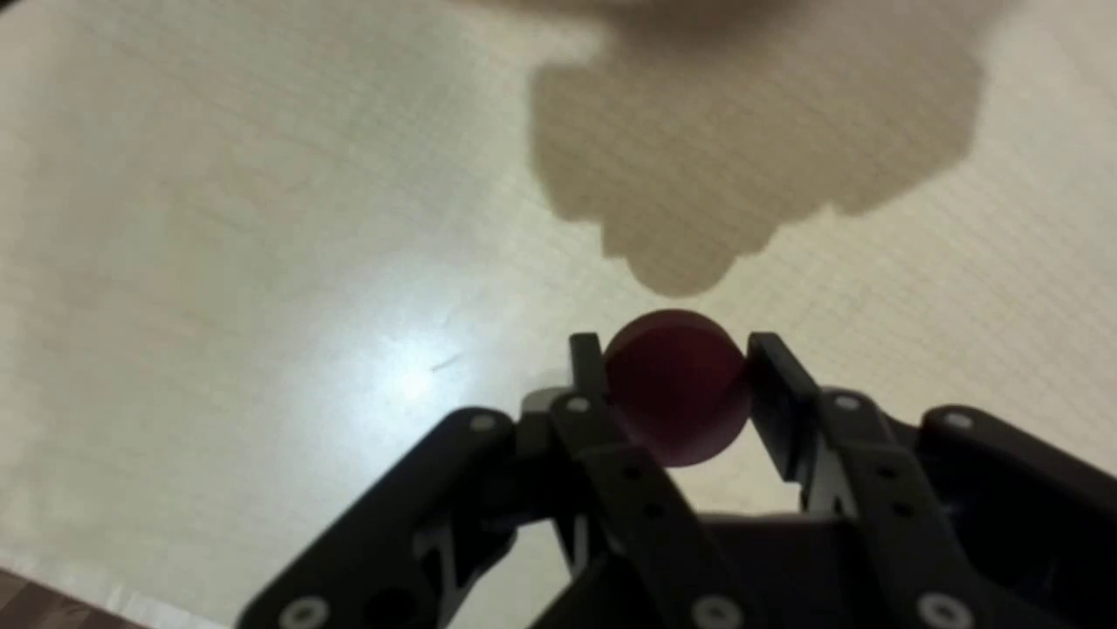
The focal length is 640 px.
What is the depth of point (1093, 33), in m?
0.208
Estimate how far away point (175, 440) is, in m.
0.240
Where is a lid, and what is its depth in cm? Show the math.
Pixel: (674, 383)
Endpoints: (630, 322), (727, 446)
Size in pixels = √((727 − 630)² + (446 − 322)²) = 157 px
True size ≈ 4.1 cm
Distance = focal length × true size / size in pixels = 640 × 4.1 / 157 = 16.7 cm
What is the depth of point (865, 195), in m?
0.222
